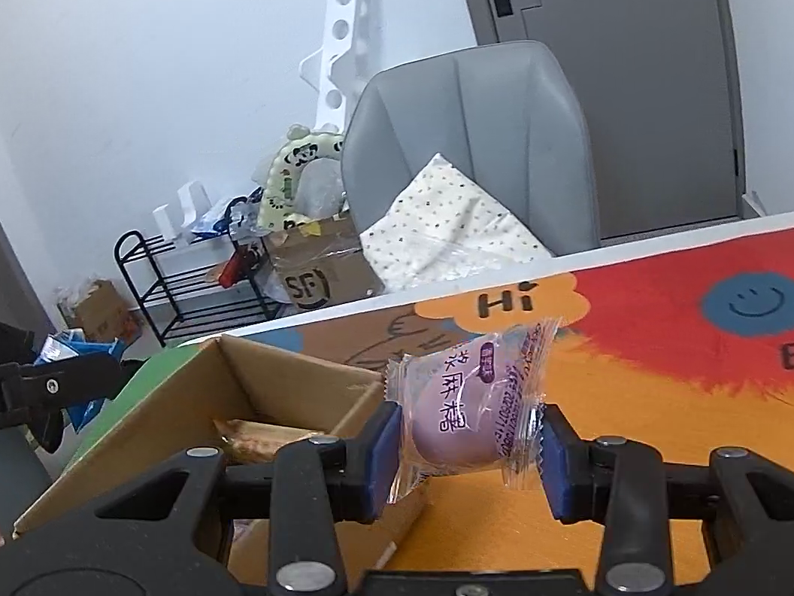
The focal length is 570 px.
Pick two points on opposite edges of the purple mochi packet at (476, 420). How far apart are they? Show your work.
Actual size ≈ 3.4 cm
Opposite edges: (464, 342), (484, 470)
Apparent size = √((484 - 464)² + (470 - 342)²) = 130 px
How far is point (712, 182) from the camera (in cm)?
198.0
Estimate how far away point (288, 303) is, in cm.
220.7
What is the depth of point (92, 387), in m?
0.174
